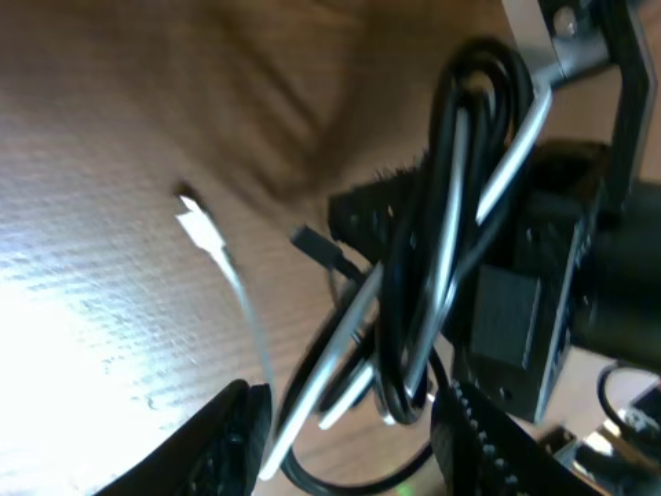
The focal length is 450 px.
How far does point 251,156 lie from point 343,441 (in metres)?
0.195

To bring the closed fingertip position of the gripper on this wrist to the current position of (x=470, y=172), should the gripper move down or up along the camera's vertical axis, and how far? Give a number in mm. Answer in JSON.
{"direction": "up", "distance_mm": 52}

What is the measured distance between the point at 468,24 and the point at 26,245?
22.7cm

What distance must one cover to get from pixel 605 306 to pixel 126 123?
0.544 feet

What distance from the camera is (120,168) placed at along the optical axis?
0.549 ft

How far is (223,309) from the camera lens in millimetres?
210

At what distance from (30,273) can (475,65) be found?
163mm

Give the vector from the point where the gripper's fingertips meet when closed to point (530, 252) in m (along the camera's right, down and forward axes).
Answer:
(0.044, -0.033, 0.010)

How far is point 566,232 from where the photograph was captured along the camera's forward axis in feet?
0.326

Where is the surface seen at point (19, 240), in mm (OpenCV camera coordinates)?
(-106, -3, 158)

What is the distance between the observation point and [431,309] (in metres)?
0.110

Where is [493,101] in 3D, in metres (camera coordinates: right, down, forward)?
(0.043, -0.039, 0.116)

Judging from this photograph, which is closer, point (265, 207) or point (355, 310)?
point (355, 310)

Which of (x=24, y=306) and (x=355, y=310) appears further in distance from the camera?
(x=24, y=306)

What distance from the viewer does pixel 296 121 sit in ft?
0.652

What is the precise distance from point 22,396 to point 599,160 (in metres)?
0.218

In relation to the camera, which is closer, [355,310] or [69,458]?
[355,310]

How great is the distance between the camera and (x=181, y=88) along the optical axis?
0.555ft

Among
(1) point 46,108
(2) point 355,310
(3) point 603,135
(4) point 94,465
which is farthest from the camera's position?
(3) point 603,135

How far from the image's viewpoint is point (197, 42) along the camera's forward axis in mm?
167

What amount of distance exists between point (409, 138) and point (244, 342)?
135 millimetres

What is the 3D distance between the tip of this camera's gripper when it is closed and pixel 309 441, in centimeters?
19.5

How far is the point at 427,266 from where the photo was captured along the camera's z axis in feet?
0.360

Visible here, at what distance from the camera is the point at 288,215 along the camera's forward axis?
0.212m

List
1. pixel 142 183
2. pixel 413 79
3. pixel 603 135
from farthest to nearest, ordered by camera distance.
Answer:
pixel 603 135 > pixel 413 79 > pixel 142 183

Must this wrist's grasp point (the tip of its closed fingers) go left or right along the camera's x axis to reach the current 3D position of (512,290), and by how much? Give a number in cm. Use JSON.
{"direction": "right", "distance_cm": 4.2}

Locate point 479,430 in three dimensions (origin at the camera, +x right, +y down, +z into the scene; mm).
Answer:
(25, 31, 73)
